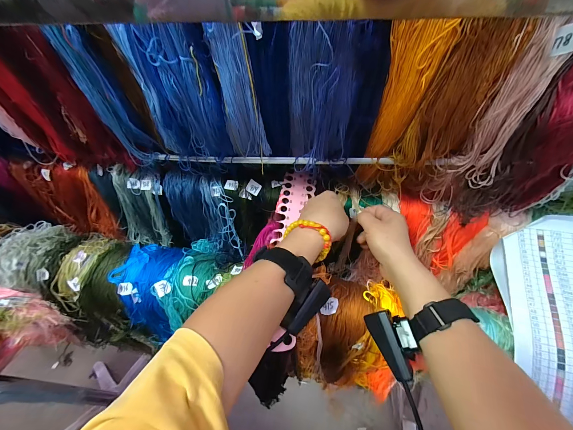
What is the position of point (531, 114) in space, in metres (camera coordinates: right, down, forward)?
(0.240, -0.098, 0.244)

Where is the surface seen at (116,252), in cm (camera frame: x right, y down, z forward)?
(-28.3, 6.2, 41.4)

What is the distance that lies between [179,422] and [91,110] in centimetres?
40.5

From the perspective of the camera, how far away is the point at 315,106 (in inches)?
11.20

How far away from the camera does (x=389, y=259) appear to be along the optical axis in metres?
0.309

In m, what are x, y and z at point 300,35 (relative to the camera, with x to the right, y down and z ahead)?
(0.014, -0.171, 0.238)

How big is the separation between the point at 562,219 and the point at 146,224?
0.710m

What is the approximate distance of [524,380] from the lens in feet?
0.667

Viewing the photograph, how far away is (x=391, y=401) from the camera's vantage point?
3.552 feet

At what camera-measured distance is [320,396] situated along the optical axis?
1.114 meters

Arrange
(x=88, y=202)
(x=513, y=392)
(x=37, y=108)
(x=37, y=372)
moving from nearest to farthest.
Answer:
(x=513, y=392)
(x=37, y=108)
(x=88, y=202)
(x=37, y=372)

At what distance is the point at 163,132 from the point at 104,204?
11.54 inches

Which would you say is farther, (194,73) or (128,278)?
(128,278)

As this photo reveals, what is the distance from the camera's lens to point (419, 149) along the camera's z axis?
0.931 ft

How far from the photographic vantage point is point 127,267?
390mm

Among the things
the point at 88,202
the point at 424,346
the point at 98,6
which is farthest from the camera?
the point at 98,6

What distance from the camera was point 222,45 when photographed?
25.6 cm

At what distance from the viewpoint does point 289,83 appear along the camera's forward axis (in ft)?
0.898

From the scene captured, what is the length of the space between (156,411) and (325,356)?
308 mm

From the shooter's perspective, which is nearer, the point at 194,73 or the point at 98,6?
the point at 194,73

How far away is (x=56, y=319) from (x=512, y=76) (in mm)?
731

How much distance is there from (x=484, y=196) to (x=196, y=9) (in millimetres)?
669

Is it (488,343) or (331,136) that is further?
(331,136)
